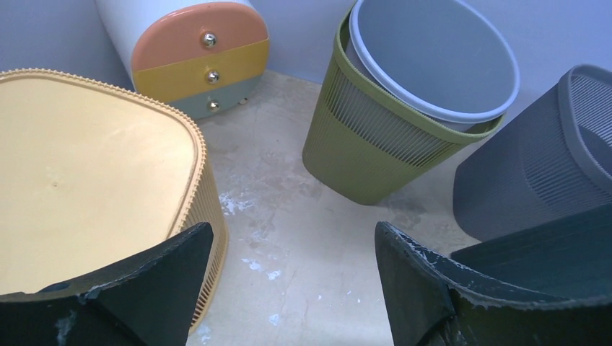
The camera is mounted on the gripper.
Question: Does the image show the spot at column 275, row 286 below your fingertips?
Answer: yes

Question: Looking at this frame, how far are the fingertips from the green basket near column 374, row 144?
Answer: about 32.8 centimetres

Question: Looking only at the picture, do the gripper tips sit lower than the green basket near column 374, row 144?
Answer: yes

